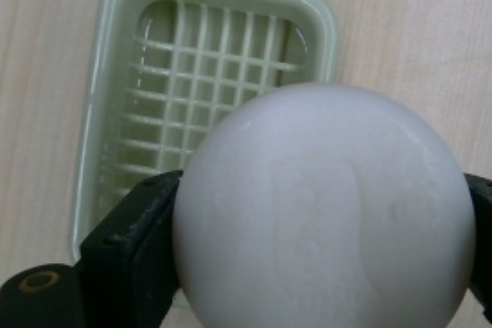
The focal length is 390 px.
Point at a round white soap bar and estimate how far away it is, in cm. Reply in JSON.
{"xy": [325, 215], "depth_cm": 7.2}
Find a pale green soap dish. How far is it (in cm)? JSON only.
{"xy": [214, 34], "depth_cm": 15.2}
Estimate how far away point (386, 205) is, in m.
0.072
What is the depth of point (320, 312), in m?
0.074
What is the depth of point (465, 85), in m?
0.169
